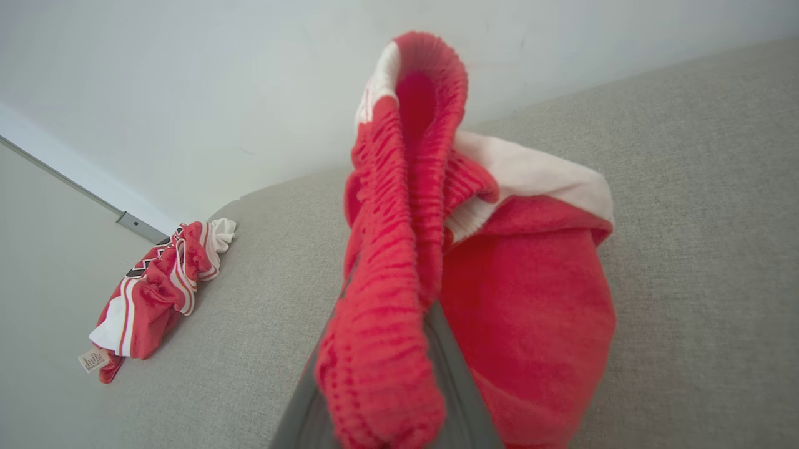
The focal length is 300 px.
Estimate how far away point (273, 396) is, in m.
0.219
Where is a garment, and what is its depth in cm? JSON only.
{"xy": [151, 300], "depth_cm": 32.2}
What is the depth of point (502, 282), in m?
0.130
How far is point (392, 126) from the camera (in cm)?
9.1
